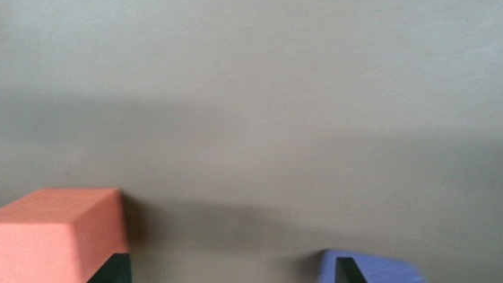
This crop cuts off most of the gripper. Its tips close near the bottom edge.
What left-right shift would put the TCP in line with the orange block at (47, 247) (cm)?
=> About 10.8 cm to the left, I think.
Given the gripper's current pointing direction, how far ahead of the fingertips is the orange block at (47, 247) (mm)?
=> Estimated 31 mm.
